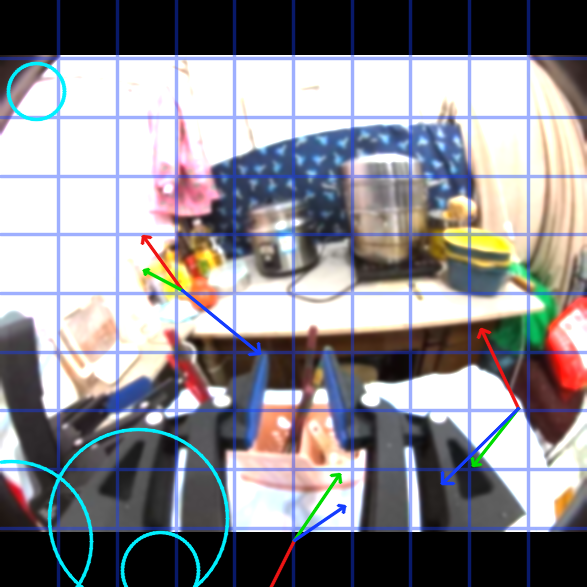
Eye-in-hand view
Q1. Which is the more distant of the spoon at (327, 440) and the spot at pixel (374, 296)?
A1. the spot at pixel (374, 296)

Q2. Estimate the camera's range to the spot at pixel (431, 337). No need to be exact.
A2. 64 cm

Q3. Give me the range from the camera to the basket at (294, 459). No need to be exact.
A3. 18 cm

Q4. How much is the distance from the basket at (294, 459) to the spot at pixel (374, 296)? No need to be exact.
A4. 50 cm

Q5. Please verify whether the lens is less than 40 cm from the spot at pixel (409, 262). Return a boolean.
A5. false

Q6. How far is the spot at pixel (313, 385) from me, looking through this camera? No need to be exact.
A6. 21 cm

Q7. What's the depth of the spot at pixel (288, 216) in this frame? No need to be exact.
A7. 74 cm

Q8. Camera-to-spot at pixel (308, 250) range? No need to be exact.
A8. 82 cm

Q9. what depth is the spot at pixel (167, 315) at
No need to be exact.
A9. 67 cm

